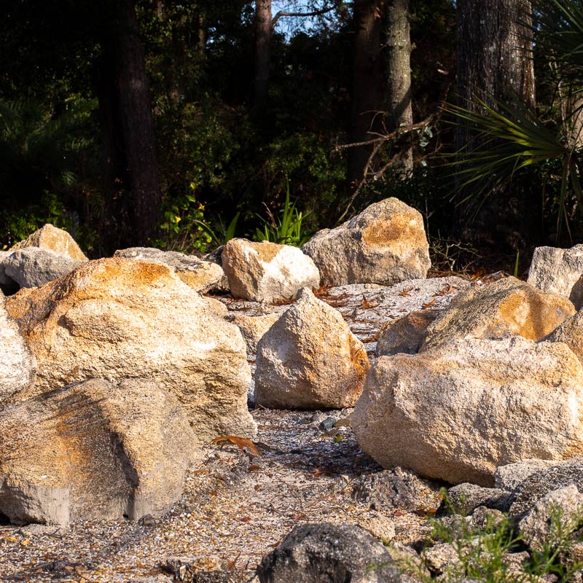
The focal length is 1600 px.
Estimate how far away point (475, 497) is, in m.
4.799
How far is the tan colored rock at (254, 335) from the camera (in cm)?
924.2
